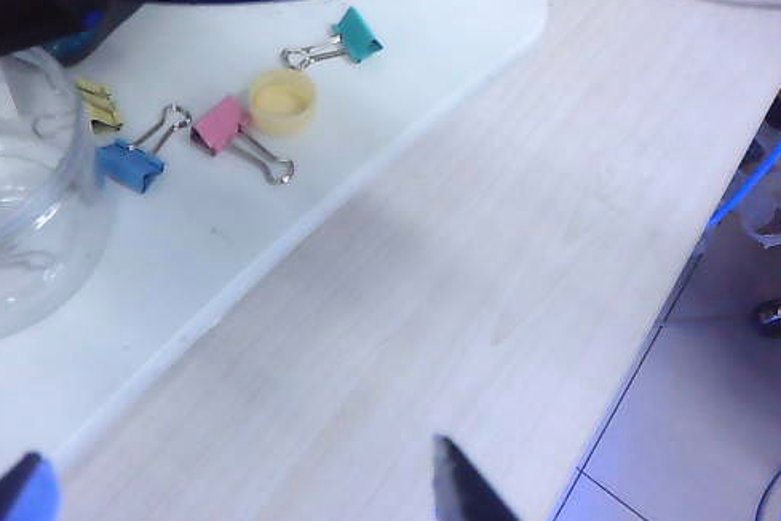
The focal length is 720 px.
fingertip advance needed to reach the pink clip @ x=225, y=120 = 0.24 meters
the teal clip @ x=353, y=40 forward separation from the fingertips along the gripper's axis = 0.29 meters
the teal clip @ x=353, y=40 left-right offset from the gripper axis = right: 0.03 meters
the pink clip @ x=225, y=120 lateral side relative to the gripper = left
